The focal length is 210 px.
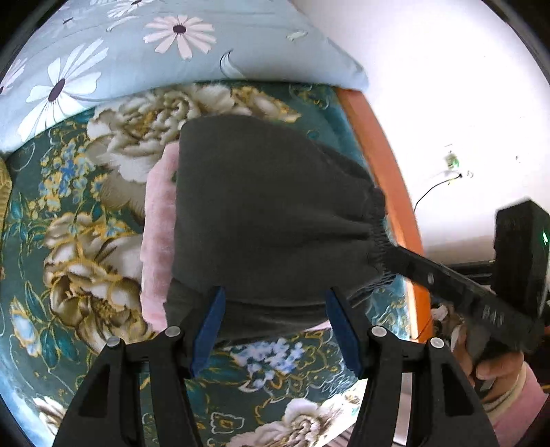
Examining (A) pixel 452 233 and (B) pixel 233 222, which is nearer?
(B) pixel 233 222

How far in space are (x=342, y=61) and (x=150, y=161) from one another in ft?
1.61

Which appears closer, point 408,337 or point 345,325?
point 345,325

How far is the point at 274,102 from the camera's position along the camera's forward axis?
1.087 feet

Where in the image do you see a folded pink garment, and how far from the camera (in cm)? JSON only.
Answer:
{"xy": [158, 227], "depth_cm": 16.0}

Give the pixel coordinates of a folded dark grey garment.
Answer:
(268, 213)

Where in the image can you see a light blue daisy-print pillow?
(155, 45)

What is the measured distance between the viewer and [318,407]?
0.924ft

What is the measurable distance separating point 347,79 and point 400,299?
1.779ft

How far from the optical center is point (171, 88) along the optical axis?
9.82 inches

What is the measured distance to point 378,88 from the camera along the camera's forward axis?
3.322 feet

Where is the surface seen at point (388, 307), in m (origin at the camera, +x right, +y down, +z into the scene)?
(0.238, 0.154, 0.382)

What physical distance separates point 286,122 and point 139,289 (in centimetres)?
34.4

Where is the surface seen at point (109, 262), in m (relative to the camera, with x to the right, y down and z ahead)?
(-0.199, 0.032, 0.194)

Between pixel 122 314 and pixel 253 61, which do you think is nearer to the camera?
pixel 122 314

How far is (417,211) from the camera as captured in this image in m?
1.30

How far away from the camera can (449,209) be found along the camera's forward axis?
1083 mm

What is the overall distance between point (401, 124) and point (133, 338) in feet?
5.22

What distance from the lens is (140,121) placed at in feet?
0.74

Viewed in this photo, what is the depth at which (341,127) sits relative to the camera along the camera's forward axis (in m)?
0.41
